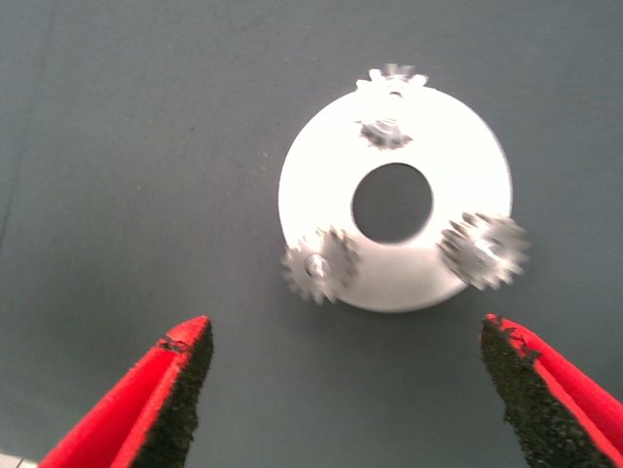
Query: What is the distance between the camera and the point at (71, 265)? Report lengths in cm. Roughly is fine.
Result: It's roughly 25 cm from the lens.
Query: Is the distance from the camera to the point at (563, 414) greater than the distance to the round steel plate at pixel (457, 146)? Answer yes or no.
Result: no
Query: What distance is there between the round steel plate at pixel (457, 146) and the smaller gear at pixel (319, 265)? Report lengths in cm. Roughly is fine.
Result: About 11 cm.
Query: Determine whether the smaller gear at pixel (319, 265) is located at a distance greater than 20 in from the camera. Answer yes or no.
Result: no
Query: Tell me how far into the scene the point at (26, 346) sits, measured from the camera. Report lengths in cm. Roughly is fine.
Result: Around 26 cm.
